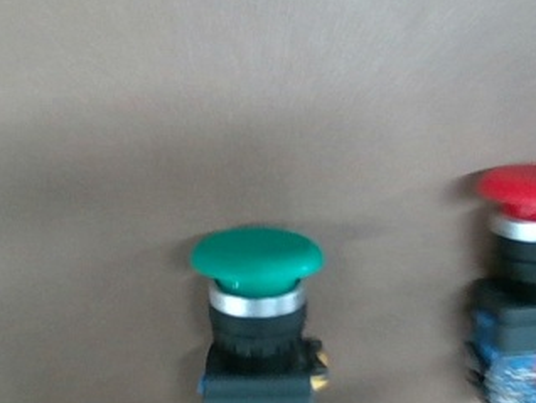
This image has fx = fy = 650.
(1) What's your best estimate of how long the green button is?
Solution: 3.6 cm
